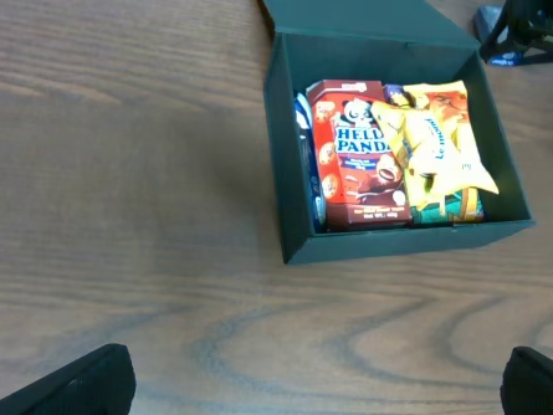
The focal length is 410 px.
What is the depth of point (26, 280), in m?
0.297
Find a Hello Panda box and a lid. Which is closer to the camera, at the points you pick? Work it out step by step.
Hello Panda box: at (359, 169), depth: about 34.7 cm
Lid: at (379, 19), depth: about 38.7 cm
Depths: 34.7 < 38.7
Answer: Hello Panda box
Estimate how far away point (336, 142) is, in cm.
35.2
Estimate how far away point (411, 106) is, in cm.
39.9
